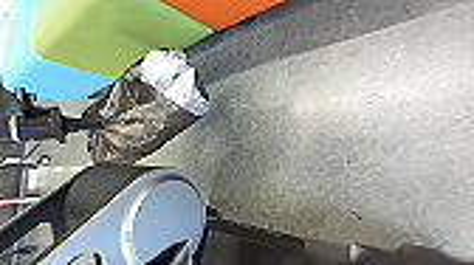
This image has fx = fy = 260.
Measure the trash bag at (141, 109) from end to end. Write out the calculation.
Physical span ≈ 34.7 cm
Endpoints: (89, 148), (194, 71)
Span in the image = sqrt((194 - 89)^2 + (148 - 71)^2) = 130 px
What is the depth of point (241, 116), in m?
0.832
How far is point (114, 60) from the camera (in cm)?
95.6
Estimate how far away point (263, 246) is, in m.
0.490
